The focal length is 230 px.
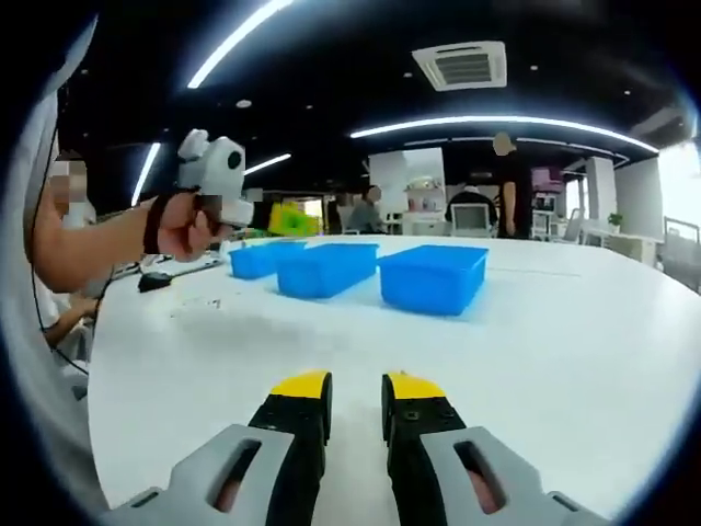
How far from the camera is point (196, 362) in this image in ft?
0.519

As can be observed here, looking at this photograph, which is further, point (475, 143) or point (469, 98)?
point (475, 143)

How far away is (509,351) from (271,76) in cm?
310.4

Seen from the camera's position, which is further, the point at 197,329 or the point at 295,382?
the point at 197,329

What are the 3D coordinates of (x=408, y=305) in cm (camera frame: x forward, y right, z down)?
(26.9, 6.2, 4.8)

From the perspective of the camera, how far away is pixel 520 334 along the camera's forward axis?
0.174m

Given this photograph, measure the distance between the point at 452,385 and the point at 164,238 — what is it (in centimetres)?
29.9

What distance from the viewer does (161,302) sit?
0.301 metres

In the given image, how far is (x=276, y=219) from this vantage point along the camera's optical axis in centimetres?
19.5

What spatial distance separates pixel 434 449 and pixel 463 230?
270.3 centimetres

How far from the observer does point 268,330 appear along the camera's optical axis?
0.747 feet

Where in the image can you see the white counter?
(548, 318)

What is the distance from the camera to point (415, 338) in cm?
20.2

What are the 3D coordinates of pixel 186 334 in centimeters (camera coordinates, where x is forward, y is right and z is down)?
(20.5, -19.4, 8.1)

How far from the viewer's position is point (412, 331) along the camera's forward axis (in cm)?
21.4

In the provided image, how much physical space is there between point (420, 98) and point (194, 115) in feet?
10.804

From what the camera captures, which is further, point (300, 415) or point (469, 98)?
point (469, 98)

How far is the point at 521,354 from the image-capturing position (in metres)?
0.146
